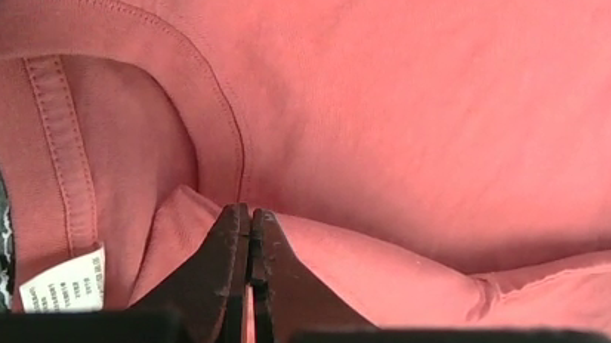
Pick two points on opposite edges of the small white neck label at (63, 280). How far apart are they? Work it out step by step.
Actual size ≈ 2.6 cm
Edge pixels: (30, 280), (102, 280)
Apparent size = 102 − 30 = 72 px
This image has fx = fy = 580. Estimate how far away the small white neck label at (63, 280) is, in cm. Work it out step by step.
Depth = focal length × actual size ÷ apparent size = 580 × 2.6 ÷ 72 = 20.9 cm
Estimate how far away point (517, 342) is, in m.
0.03
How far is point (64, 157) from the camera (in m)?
0.20
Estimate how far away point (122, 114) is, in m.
0.20
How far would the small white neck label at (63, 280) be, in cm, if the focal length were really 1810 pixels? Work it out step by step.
Depth = focal length × actual size ÷ apparent size = 1810 × 2.6 ÷ 72 = 65.4 cm
